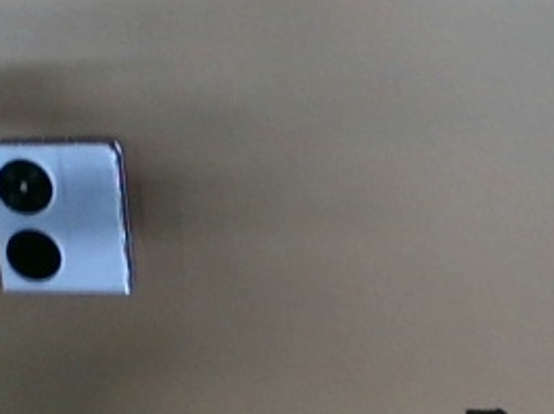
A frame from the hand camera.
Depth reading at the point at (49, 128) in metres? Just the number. 0.43
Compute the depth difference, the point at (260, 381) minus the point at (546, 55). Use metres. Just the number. 0.08
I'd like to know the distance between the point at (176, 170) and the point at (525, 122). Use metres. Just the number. 0.18
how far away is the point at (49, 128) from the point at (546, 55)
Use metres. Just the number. 0.26
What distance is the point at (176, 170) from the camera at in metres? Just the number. 0.43
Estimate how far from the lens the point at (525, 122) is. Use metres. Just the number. 0.40
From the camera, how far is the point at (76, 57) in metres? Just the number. 0.42
